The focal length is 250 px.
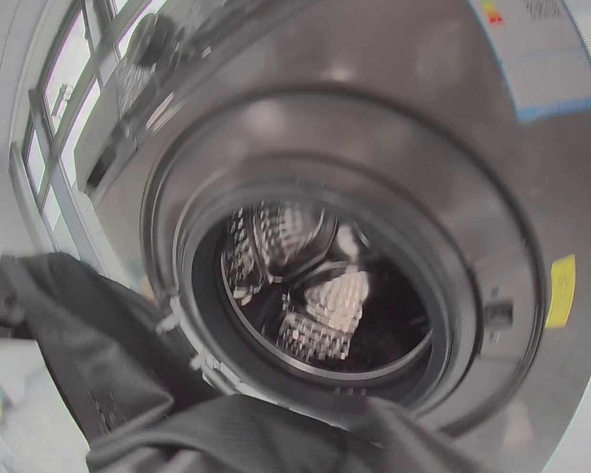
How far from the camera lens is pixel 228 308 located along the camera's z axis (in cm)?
37.2

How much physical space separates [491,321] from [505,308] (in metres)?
0.015

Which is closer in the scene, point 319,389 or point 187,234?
point 187,234

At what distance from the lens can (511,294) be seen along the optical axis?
138 millimetres

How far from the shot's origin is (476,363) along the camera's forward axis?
0.543 feet

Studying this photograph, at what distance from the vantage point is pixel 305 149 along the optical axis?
179 millimetres

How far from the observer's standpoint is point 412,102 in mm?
130

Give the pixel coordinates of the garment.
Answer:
[105, 335]

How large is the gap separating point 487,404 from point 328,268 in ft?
1.317

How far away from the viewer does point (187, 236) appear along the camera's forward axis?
26.2cm

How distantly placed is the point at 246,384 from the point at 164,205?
27.7cm

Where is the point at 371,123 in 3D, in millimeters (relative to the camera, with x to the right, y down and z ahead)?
(48, -73, 149)

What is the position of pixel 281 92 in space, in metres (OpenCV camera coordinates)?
(-0.010, -0.101, 0.163)

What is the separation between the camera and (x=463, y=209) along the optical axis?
140 mm

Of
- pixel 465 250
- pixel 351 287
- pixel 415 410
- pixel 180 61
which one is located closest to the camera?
pixel 465 250

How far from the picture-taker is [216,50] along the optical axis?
6.49 inches

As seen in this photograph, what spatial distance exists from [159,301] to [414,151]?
373 millimetres

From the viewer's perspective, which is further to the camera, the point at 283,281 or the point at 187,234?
the point at 283,281
